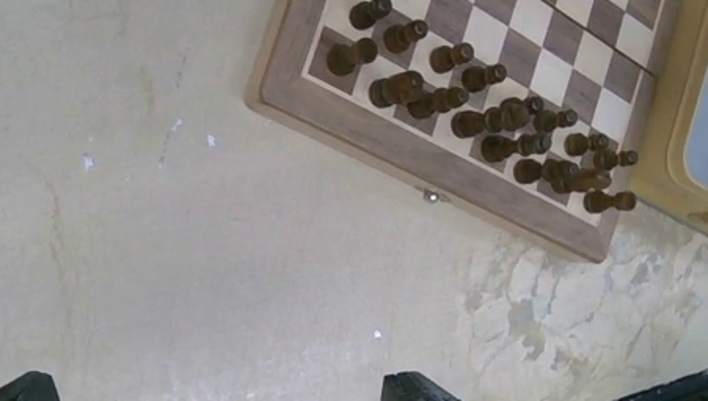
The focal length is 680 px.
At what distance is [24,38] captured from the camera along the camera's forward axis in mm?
336

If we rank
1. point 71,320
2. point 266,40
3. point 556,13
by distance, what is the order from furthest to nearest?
point 556,13 → point 266,40 → point 71,320

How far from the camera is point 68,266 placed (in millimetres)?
343

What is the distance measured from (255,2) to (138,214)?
142 mm

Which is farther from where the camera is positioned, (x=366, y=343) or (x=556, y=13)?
(x=556, y=13)

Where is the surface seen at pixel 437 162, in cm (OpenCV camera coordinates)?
(5.0, -2.2, 43.9)

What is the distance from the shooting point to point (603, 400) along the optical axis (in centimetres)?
54.8

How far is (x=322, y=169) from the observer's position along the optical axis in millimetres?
424

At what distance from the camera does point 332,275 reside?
425 mm

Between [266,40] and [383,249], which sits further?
[383,249]

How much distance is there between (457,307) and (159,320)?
0.692 feet

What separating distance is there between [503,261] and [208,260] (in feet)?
0.724

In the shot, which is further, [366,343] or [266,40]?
[366,343]

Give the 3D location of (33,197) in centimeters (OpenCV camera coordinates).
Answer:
(-16.7, -0.2, 33.5)

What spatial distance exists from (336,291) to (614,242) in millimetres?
249

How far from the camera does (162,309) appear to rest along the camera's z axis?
1.208 feet

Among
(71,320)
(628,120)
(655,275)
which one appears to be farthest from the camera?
(655,275)

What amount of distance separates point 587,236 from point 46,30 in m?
0.381

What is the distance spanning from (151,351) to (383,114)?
195 mm

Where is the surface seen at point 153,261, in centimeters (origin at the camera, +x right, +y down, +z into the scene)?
(-11.3, 3.4, 36.7)

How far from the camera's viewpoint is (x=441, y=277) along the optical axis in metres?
0.469

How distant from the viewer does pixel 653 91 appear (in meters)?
0.539

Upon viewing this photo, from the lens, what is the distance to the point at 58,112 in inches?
13.52
